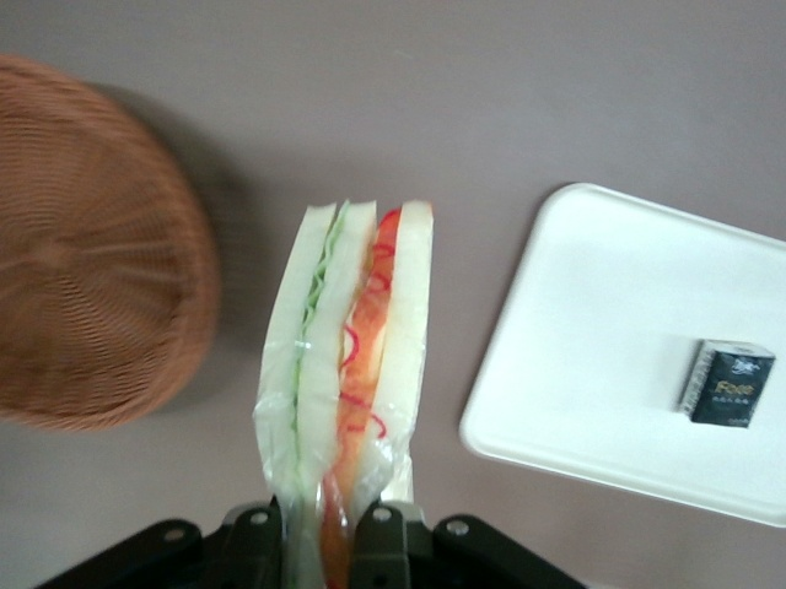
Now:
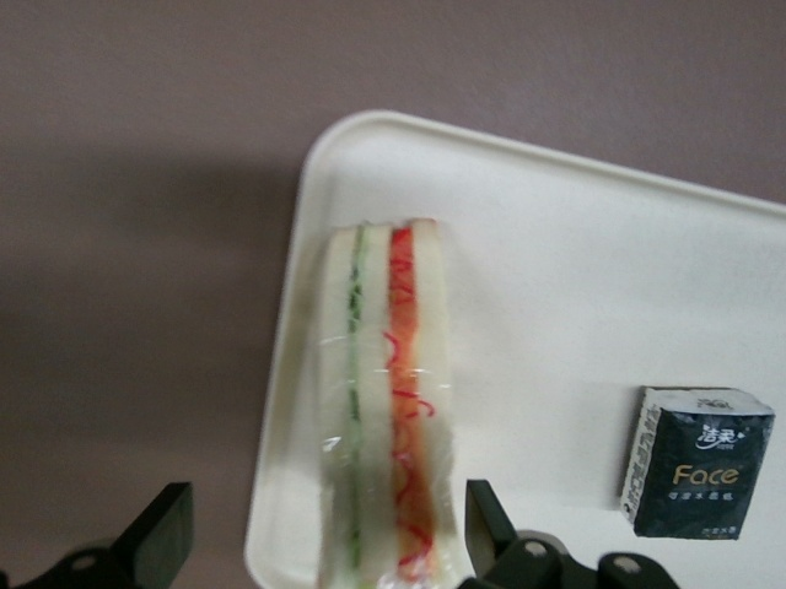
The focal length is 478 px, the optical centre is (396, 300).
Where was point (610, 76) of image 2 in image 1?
[705, 169]
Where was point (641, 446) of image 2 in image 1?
[699, 372]
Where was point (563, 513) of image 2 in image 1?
[646, 412]
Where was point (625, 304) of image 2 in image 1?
[697, 292]
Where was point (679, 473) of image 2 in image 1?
[720, 385]
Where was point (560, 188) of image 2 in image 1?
[670, 227]
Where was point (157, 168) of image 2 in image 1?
[455, 205]
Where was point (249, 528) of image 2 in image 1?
[466, 410]
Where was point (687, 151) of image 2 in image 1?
[741, 210]
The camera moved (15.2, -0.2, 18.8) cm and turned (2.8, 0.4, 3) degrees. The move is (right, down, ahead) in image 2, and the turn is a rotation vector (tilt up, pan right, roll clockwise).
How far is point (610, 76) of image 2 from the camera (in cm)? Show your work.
Same point in image 1: (705, 169)
Lens distortion: small
Corrected for the turn = (705, 169) rotated by (-2.8, -0.4, -3) degrees = (690, 179)
Disparity in y = 179 - 76 = 103 px
Pixels from centre = 179 - 300 = -121 px
Depth = (focal length * move down - pixels from centre * move ahead) / disparity = (478 * (-0.2) - (-121) * 18.8) / 103 = (-95.6 - (-2274.8)) / 103 = 2179.2 / 103 = 21.2 cm
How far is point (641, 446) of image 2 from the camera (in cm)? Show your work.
Same point in image 1: (699, 372)
Lens distortion: small
Corrected for the turn = (699, 372) rotated by (-2.8, -0.4, -3) degrees = (701, 380)
Disparity in y = 380 - 446 = -66 px
Pixels from centre = 380 - 300 = 80 px
Depth = (focal length * move down - pixels from centre * move ahead) / disparity = (478 * (-0.2) - 80 * 18.8) / (-66) = (-95.6 - 1504) / (-66) = -1599.6 / (-66) = 24.2 cm
